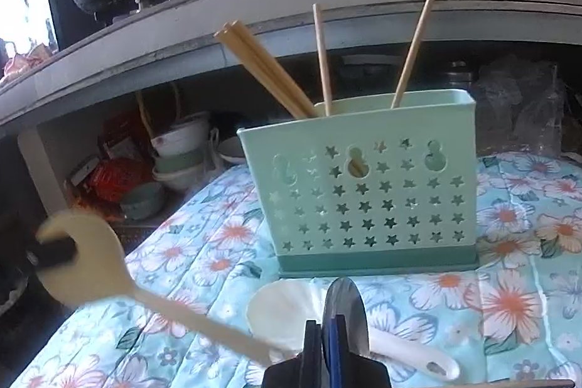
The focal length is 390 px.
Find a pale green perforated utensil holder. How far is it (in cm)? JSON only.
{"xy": [369, 189], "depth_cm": 30.0}
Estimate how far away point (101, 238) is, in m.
0.21
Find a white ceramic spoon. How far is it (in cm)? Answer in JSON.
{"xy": [279, 311], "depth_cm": 30.1}
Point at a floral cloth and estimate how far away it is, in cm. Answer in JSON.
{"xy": [568, 294], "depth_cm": 26.0}
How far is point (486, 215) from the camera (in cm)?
36.7
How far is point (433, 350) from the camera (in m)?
0.24
